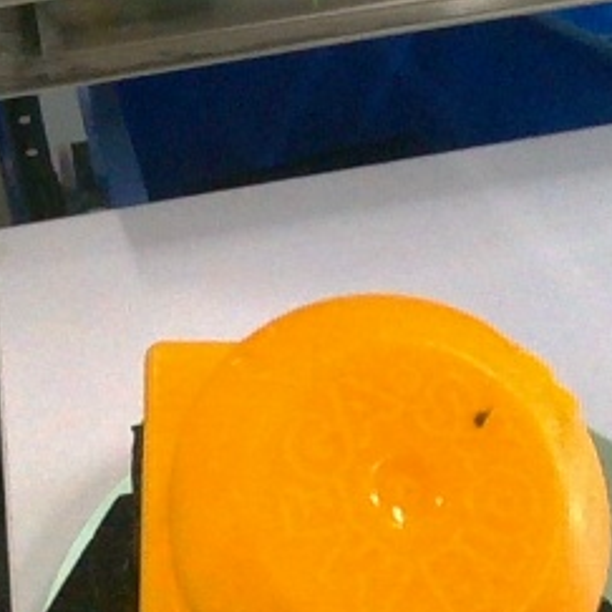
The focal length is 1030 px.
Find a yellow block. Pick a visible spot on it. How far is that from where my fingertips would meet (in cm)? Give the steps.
Where the fingertips would meet: pixel (301, 537), depth ~ 10.0 cm
Yellow block: pixel (379, 515), depth ~ 6.5 cm
Forward = object depth - fingertip depth = 6.5 - 10.0 = -3.5 cm
Right of the fingertips ~ 0.2 cm
Down from the fingertips ~ -0.9 cm
Straight-line distance = sqrt(forward**2 + right**2 + down**2) = sqrt((-3.5)**2 + 0.2**2 + (-0.9)**2) = 3.6 cm
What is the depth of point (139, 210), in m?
0.43
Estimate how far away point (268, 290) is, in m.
0.39
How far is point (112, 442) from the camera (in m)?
0.33
